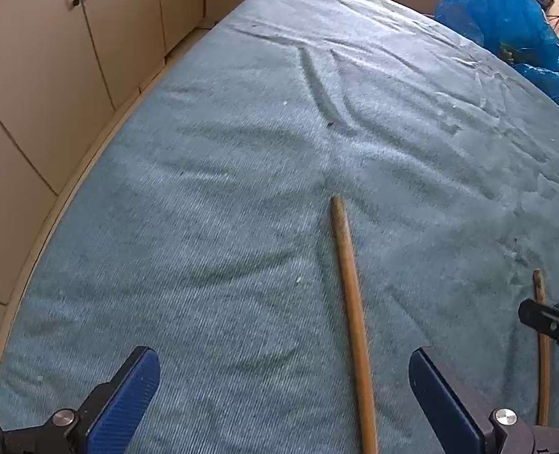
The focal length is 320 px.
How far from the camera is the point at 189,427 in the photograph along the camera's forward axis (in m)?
0.12

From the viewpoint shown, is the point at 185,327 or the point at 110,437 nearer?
the point at 110,437

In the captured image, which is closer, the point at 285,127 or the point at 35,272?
the point at 35,272

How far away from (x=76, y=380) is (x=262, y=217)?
0.447 feet

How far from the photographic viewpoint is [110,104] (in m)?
0.99

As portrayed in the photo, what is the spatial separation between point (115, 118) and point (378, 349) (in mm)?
1236

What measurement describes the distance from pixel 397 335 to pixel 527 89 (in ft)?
1.48

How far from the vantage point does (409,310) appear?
0.17 metres

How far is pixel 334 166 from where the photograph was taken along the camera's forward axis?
0.662 feet

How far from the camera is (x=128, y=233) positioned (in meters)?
0.16

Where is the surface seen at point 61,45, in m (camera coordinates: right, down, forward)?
(-0.592, -0.519, 0.614)

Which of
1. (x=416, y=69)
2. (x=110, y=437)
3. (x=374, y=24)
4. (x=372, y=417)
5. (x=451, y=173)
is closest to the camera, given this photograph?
(x=110, y=437)

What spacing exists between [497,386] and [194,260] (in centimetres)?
20.8

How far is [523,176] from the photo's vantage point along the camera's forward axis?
0.793 ft

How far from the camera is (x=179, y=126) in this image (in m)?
0.20

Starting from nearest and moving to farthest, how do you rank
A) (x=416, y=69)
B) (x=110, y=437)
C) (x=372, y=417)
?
1. (x=110, y=437)
2. (x=372, y=417)
3. (x=416, y=69)

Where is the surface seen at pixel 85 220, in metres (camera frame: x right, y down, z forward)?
(-0.113, -0.007, 0.161)

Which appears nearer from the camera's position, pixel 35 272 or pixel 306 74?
pixel 35 272

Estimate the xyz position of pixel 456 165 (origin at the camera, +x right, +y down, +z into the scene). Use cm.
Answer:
(14.2, -5.3, 22.6)

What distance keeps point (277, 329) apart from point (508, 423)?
0.12 metres

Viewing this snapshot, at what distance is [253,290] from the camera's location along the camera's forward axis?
0.525ft

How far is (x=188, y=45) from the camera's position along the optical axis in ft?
4.35

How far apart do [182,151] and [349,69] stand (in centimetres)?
16.7
